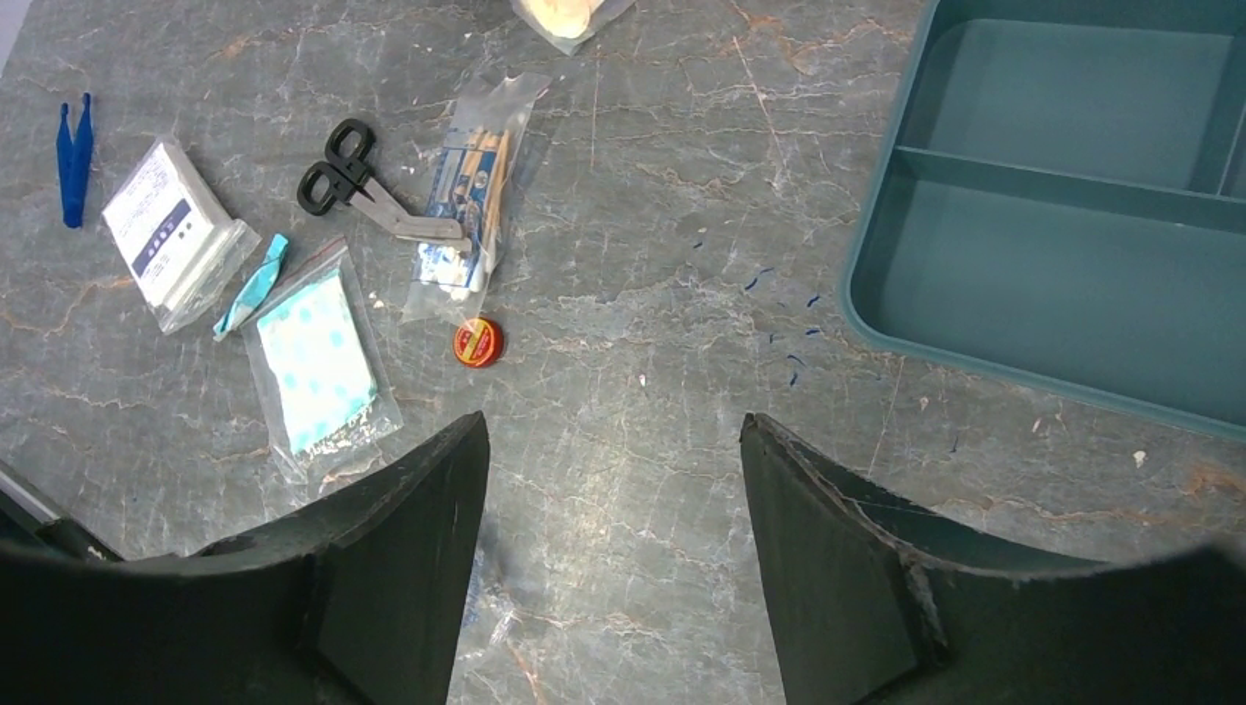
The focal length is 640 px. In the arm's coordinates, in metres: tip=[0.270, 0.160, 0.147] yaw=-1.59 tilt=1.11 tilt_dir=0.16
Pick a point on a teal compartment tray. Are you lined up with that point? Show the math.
Teal compartment tray: pixel (1049, 257)
Going straight down, the gripper lands at: (724, 450)
Gap right in the image ≈ 0.131 m
Gap up in the image ≈ 0.071 m
Image right, in the arm's axes = (cos(yaw), sin(yaw)) = (cos(-1.59), sin(-1.59)) = (-0.019, -1.000)
Image up, in the arm's axes = (-sin(yaw), cos(yaw)) = (1.000, -0.019)
Move = gap right × image right + gap up × image up = 0.131 × (-0.019, -1.000) + 0.071 × (1.000, -0.019) = (0.069, -0.132) m
Goal = tip + move = (0.270, 0.160) + (0.069, -0.132) = (0.339, 0.028) m
Length of the move = √(0.069² + (-0.132)²) = 0.149 m
Lined up (within 0.02 m)? 0.149 ≥ 0.02, so no
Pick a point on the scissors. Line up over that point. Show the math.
Scissors: pixel (344, 169)
Going straight down, the gripper lands at: (724, 450)
Gap right in the image ≈ -0.214 m
Gap up in the image ≈ 0.165 m
Image right, in the arm's axes = (cos(yaw), sin(yaw)) = (cos(-1.59), sin(-1.59)) = (-0.019, -1.000)
Image up, in the arm's axes = (-sin(yaw), cos(yaw)) = (1.000, -0.019)
Move = gap right × image right + gap up × image up = -0.214 × (-0.019, -1.000) + 0.165 × (1.000, -0.019) = (0.169, 0.211) m
Goal = tip + move = (0.270, 0.160) + (0.169, 0.211) = (0.439, 0.371) m
Length of the move = √(0.169² + 0.211²) = 0.270 m
Lined up to begin with (within 0.02 m)? 0.270 ≥ 0.02, so no
